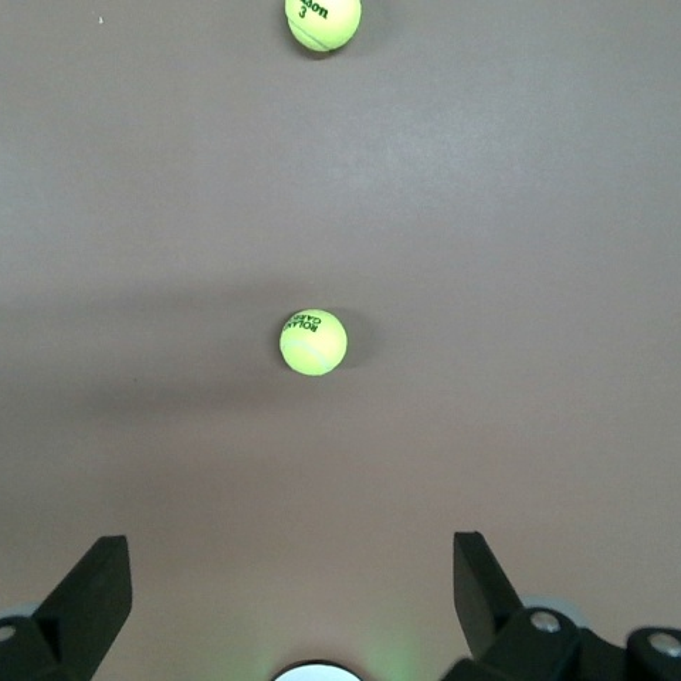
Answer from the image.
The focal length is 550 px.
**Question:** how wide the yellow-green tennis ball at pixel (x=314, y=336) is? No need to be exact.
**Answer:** 7cm

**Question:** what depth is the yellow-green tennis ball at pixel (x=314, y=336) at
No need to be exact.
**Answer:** Estimated at 54cm.

